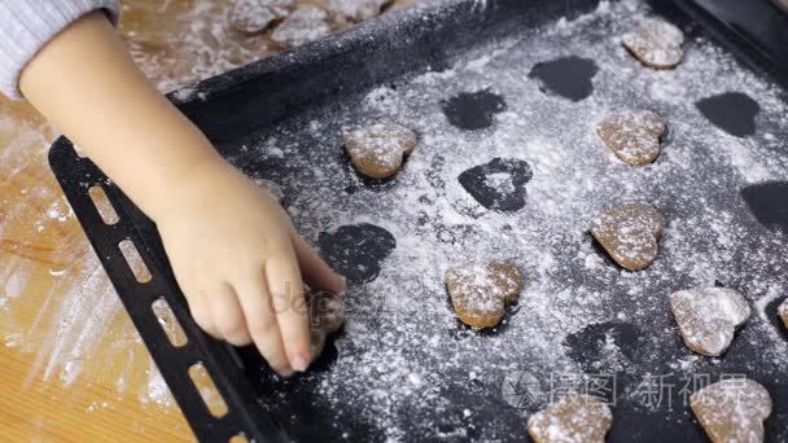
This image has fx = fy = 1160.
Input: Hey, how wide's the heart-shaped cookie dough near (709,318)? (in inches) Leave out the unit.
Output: 1.7
